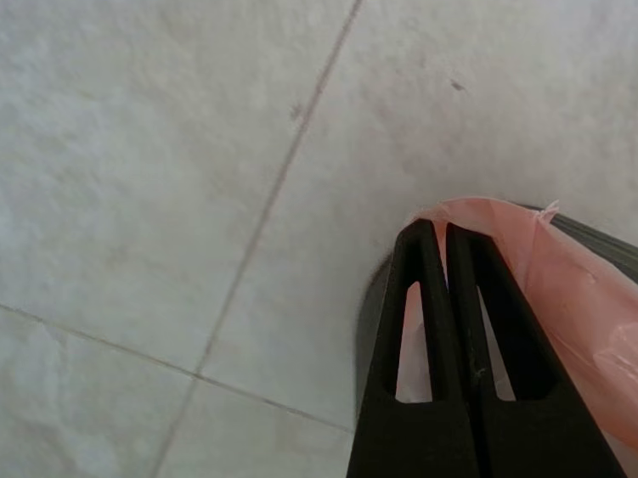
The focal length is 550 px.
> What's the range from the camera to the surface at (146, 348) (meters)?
0.393 m
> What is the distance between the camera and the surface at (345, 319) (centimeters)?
38.3 cm
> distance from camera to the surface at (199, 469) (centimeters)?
41.4 cm
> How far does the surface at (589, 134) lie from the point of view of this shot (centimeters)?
34.6 cm
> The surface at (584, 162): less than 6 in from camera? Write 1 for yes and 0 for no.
0
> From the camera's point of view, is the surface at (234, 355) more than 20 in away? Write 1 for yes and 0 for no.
0
